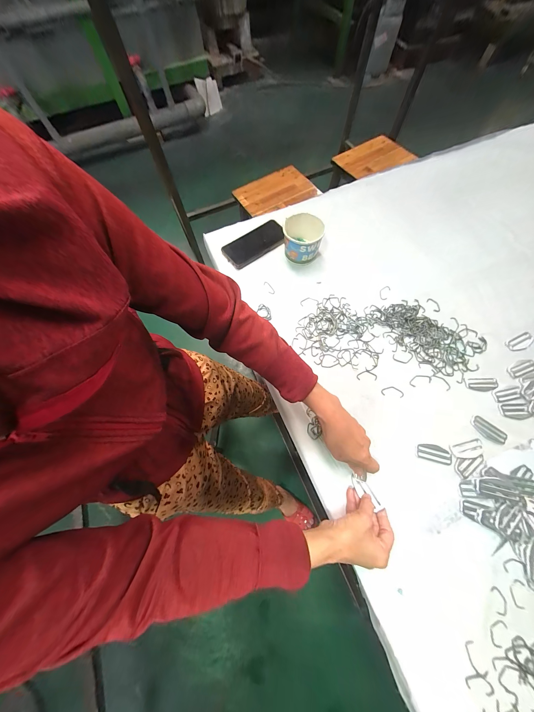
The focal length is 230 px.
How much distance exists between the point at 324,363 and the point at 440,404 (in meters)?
0.227

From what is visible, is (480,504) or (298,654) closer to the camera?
(480,504)

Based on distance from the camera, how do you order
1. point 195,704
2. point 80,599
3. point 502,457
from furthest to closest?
point 195,704, point 502,457, point 80,599

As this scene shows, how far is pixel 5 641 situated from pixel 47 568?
0.121 feet

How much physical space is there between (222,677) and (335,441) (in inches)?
48.96

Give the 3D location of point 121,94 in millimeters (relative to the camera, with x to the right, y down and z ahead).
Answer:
(-1040, -1875, 1644)

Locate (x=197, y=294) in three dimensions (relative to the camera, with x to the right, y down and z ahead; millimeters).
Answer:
(-81, -72, 269)

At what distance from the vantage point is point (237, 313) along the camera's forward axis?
32.1cm

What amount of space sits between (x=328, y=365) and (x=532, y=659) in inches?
18.71

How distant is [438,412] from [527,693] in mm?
355

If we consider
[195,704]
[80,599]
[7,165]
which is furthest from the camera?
[195,704]

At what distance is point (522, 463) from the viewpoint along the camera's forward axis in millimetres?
388

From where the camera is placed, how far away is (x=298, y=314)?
51.2 cm

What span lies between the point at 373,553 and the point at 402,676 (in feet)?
0.609

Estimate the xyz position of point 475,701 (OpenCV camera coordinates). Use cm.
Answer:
(26.5, 43.9, 29.1)

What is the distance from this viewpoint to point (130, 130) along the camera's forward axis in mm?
1750

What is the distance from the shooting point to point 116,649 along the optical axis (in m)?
0.911

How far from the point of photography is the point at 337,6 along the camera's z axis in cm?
150.6

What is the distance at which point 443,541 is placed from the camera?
1.162 feet

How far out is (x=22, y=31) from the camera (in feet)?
4.058

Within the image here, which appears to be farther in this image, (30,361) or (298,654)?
(298,654)

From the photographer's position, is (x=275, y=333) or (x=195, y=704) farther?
(x=195, y=704)

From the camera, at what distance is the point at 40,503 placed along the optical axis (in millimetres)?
178
